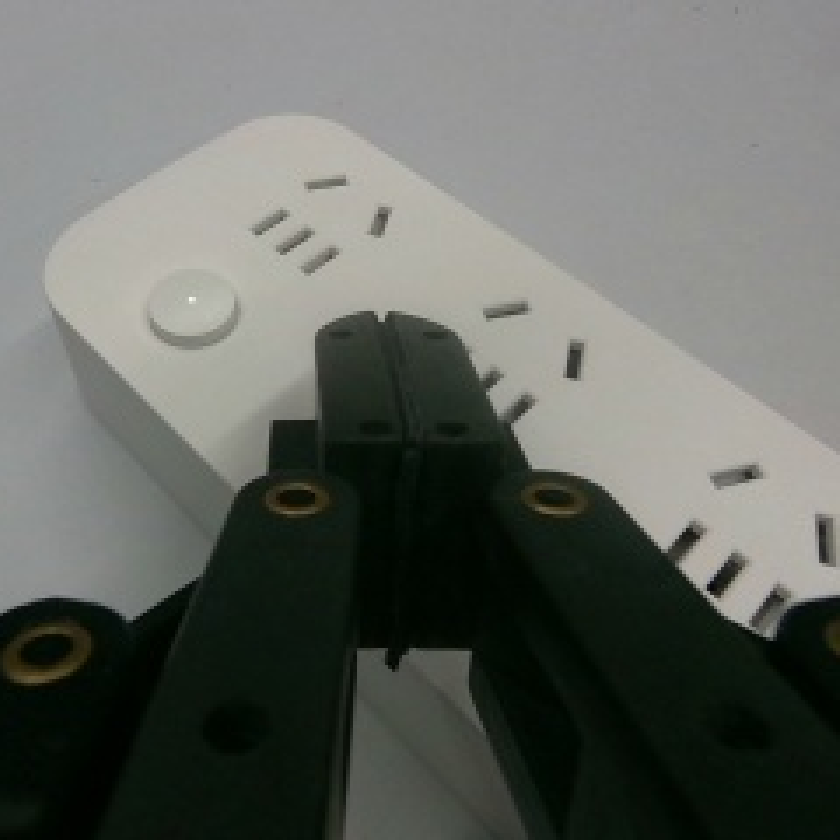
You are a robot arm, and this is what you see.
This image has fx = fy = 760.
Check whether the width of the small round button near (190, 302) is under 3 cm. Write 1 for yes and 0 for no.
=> 1
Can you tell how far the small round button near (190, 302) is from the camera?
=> 124 mm
